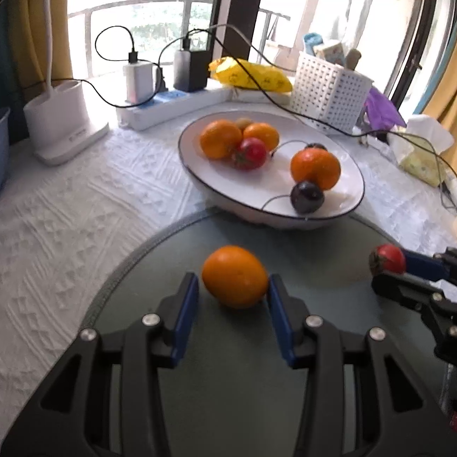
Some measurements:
Input: Suppose the wrist-camera picture is spun 180 degrees. Of the small orange fruit at 235,276 or the dark cherry at 307,197, which ends up closer to the image's top?
Output: the small orange fruit
Input: To crop the small orange fruit at 235,276 out of the photo while keeping the small red fruit at 250,154, which edge should you trim from: bottom or top?
Output: bottom
Input: Suppose a calibration error shifted a marker from the dark cherry at 307,197 to the small orange fruit at 235,276. In which direction is the shift, right or left?
Output: left
Input: Which direction, left or right, must x grow across the image so that the dark cherry at 307,197 gets a larger x than the small orange fruit at 235,276?
Output: right
